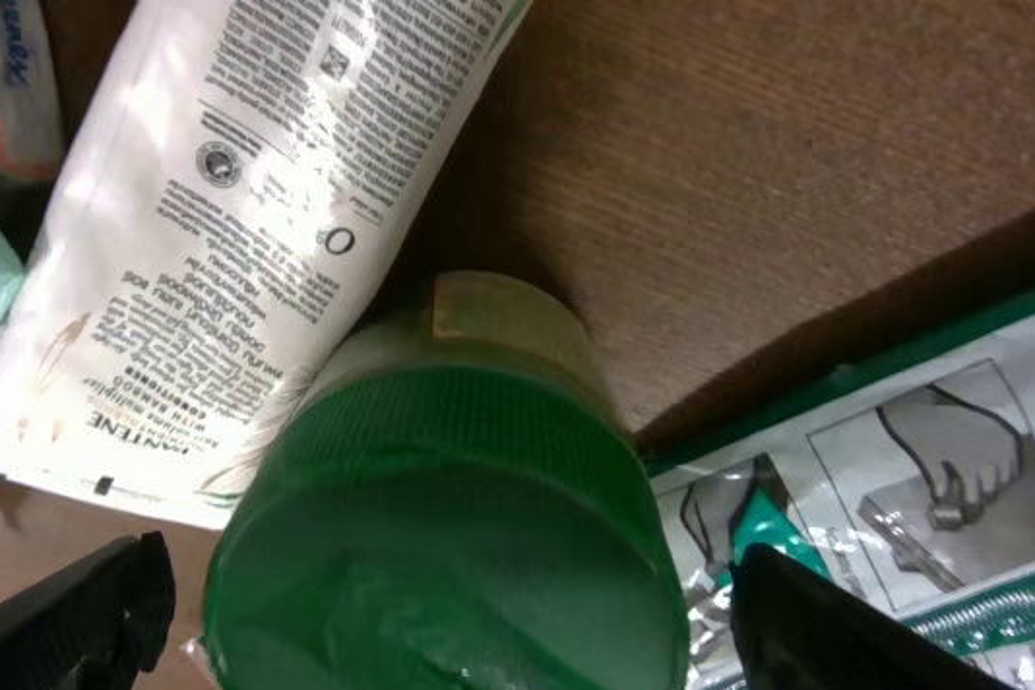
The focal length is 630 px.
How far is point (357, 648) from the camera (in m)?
0.08
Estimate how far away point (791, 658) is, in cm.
7.5
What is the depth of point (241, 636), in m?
0.08
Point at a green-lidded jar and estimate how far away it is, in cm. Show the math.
Pixel: (442, 563)
Edge pixels: (252, 485), (646, 485)
Apparent span = 646 - 252 = 394 px
True span ~ 5.2 cm
Distance from the camera = focal length * true span / apparent span = 630 * 5.2 / 394 = 8.3 cm
